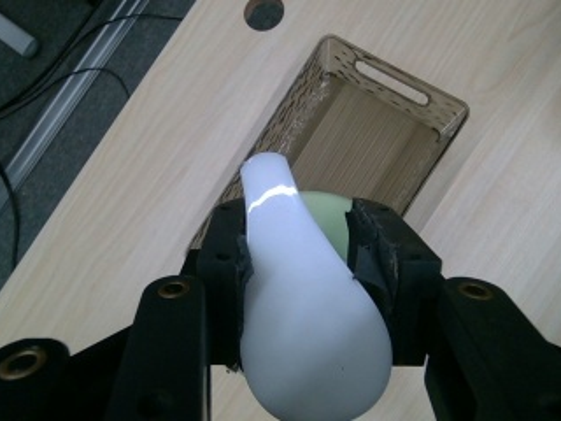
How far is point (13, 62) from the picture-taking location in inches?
48.34

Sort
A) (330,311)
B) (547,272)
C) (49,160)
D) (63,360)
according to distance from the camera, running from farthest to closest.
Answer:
(49,160) > (547,272) > (330,311) > (63,360)

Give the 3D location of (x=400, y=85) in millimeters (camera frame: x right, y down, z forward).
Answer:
(124, -130, 397)

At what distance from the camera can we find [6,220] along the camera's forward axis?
1.173m

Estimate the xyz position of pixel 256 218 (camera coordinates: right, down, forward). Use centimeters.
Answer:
(-0.7, 0.2, 11.1)

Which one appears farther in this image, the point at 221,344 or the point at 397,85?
the point at 397,85

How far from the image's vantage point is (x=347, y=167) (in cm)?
43.0

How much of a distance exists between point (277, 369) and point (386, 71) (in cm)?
34.8

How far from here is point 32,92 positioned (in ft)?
3.958

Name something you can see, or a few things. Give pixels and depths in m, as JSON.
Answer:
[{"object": "bin", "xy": [386, 106], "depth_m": 0.431}]

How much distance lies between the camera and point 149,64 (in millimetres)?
1172

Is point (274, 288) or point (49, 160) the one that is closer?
point (274, 288)

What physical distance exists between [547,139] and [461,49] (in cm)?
13.2

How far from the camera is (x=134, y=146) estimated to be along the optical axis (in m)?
0.466

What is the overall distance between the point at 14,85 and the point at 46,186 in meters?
0.369

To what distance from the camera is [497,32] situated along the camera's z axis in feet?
1.393

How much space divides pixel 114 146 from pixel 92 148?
80.1 centimetres

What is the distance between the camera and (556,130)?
1.335 ft
